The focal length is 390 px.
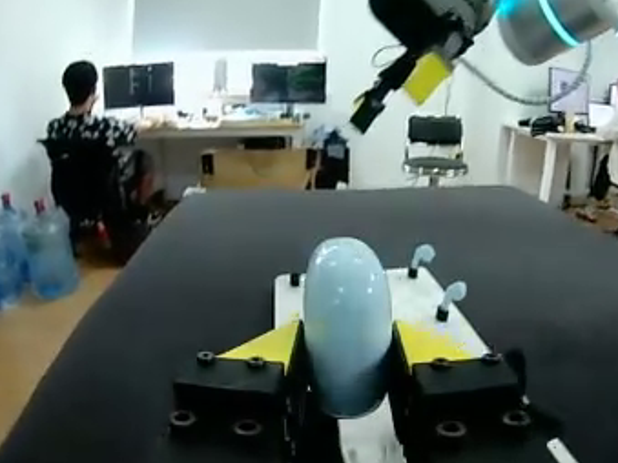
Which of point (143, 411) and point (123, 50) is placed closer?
point (143, 411)

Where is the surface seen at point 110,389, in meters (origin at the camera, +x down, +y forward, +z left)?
(0.120, 0.240, 0.147)

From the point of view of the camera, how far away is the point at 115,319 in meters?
0.32

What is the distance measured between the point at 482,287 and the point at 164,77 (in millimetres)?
2604

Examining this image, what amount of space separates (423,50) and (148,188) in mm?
2251

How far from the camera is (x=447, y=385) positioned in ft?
0.25

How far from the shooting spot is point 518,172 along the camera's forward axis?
268.6 centimetres

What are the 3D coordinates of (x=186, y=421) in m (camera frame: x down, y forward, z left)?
(0.041, 0.071, 0.026)

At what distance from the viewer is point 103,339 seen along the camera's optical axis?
0.29m

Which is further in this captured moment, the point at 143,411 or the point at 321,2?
the point at 321,2

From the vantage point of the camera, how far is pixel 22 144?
71.05 inches

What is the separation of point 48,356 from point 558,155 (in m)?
3.69

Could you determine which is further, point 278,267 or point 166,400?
point 278,267

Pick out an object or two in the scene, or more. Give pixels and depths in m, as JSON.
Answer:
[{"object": "pale blue earbud case", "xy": [347, 321], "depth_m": 0.100}]

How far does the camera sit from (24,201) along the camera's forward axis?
1869mm

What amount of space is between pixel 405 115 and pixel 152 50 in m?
2.04

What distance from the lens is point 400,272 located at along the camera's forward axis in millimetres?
399

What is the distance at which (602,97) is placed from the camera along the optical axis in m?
2.65
